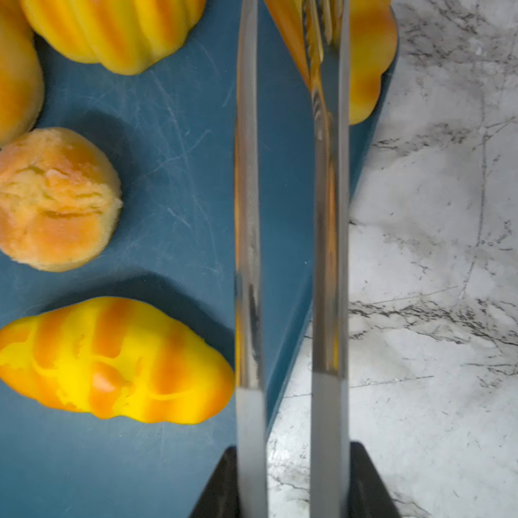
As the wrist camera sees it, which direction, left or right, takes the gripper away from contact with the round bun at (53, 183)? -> right
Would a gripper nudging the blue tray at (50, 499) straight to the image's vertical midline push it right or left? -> right
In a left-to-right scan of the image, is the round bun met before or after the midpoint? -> before
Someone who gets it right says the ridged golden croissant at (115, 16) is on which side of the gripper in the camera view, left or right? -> left
